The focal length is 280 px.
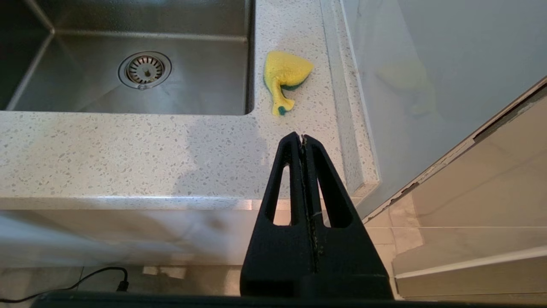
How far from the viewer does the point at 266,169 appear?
0.952ft

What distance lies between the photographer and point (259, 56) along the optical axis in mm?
366

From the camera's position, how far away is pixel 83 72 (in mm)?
599

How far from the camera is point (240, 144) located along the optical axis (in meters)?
0.301

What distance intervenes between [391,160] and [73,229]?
394 mm

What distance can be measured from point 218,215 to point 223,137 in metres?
0.088

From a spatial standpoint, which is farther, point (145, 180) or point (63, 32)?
point (63, 32)

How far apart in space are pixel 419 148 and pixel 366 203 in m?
0.101

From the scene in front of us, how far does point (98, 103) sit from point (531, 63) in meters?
0.655

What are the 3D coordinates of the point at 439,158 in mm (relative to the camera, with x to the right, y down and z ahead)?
(108, 2, 181)

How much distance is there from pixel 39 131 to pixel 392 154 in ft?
1.170

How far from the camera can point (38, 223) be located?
33.2 centimetres

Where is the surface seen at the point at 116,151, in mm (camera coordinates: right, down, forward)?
(-166, -4, 287)

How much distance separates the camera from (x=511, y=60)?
13.1 centimetres

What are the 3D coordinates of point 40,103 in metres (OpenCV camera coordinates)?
(-0.474, -0.104, 0.552)

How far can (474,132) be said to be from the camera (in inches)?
5.98

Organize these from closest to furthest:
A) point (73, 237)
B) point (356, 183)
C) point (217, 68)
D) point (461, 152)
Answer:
point (461, 152)
point (356, 183)
point (73, 237)
point (217, 68)

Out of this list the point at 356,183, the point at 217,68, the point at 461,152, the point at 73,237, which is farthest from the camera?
the point at 217,68

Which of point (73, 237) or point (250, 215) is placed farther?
point (73, 237)

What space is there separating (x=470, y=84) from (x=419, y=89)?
0.047 metres

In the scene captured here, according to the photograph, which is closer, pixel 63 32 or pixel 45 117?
pixel 45 117

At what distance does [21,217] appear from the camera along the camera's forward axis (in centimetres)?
30.9

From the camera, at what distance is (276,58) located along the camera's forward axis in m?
0.340
